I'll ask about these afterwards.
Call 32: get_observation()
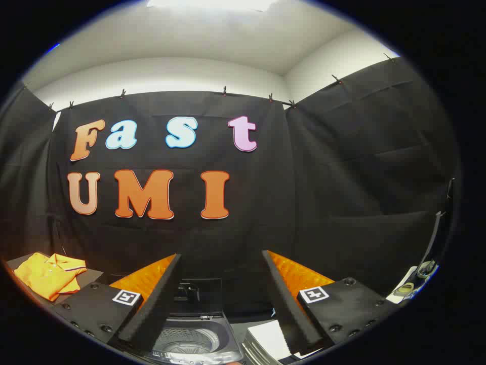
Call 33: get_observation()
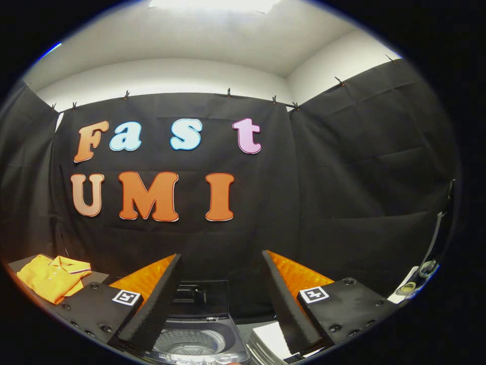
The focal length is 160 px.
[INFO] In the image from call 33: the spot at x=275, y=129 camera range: 1.158m.
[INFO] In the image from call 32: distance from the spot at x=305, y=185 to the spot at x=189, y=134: 0.846m.
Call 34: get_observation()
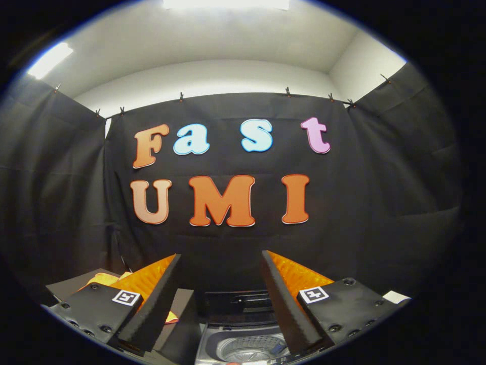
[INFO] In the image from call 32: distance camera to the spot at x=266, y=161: 1.090m.
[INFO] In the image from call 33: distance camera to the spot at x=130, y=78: 0.970m.
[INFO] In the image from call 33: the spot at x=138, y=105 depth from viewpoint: 0.854m.
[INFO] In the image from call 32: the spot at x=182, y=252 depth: 0.841m.
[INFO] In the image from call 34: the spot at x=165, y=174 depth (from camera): 0.911m.
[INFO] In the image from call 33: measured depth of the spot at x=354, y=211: 0.774m.
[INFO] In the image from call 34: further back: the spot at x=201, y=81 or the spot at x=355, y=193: The spot at x=201, y=81.
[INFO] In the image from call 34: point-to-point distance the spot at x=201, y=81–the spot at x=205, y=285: 1.896m.
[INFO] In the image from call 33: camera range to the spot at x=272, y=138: 1.140m.
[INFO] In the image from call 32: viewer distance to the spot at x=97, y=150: 0.725m.
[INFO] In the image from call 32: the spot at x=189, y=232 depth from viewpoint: 0.871m.
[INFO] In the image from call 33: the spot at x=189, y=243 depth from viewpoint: 0.859m.
